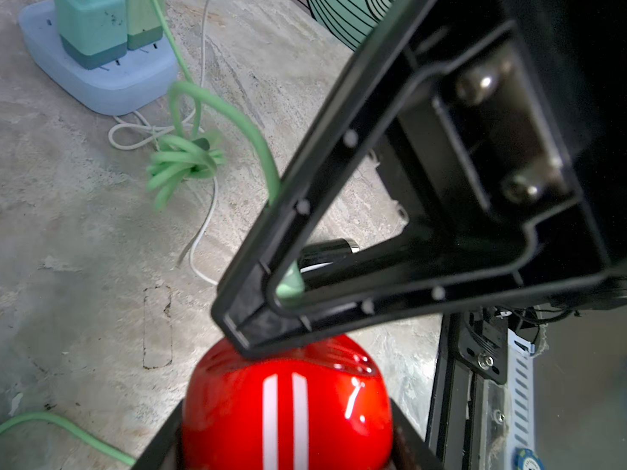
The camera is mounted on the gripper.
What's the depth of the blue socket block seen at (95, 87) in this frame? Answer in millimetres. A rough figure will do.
~214 mm
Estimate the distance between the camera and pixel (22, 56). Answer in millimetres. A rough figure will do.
~220 mm
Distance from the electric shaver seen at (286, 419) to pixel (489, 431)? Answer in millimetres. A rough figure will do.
~309 mm
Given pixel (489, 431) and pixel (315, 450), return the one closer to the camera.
pixel (315, 450)
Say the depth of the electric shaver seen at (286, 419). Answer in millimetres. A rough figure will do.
~64 mm
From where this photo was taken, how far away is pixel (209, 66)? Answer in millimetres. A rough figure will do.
~307 mm
